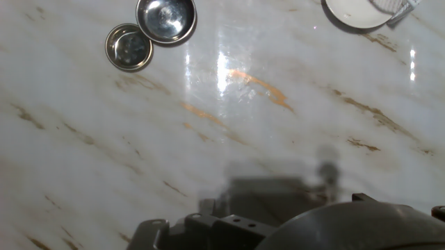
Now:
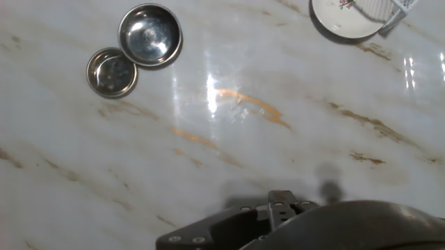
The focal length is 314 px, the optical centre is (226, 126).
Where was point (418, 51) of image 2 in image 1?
[424, 44]
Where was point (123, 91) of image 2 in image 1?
[138, 65]
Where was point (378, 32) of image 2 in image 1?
[386, 24]
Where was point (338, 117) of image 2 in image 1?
[340, 104]
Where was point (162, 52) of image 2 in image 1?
[177, 30]
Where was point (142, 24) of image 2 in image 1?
[159, 3]
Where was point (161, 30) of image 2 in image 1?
[177, 9]
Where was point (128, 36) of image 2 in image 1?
[146, 13]
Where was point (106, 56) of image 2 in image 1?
[124, 31]
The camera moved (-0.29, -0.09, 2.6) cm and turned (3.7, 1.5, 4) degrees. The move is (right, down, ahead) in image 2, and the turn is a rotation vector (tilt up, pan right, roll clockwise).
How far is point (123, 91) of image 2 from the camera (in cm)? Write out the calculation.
Same point in image 1: (138, 65)
Lens distortion: small
Corrected for the turn = (138, 65) rotated by (-3.7, -1.5, -4) degrees = (127, 92)
Disparity in x = 127 - 123 = 4 px, too small to triangulate
Depth by eye ≈ 39.5 cm
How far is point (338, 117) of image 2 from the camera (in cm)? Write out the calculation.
Same point in image 1: (340, 104)
Lens distortion: small
Corrected for the turn = (340, 104) rotated by (-3.7, -1.5, -4) degrees = (329, 117)
Disparity in x = 329 - 338 = -9 px, too small to triangulate
Depth by eye ≈ 40.4 cm
